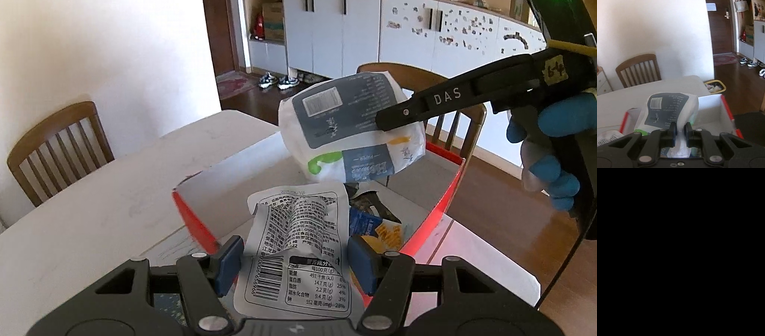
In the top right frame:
Measured from the camera, the white-and-grey tissue pack at pixel (667, 110) is 6.4 in away.
Measured from the camera, the spot at (657, 121) is 6.7 in away.
Measured from the camera, the spot at (616, 78) is 50.9 in away.
Measured from the camera, the spot at (690, 115) is 5.5 in away.
Measured from the camera, the spot at (744, 29) is 90.4 in away.
Measured from the camera, the spot at (717, 18) is 95.3 in away.
The distance between the lens and the spot at (659, 66) is 50.9 in.
In this image, the depth of the spot at (679, 5) is roughly 38.4 in.
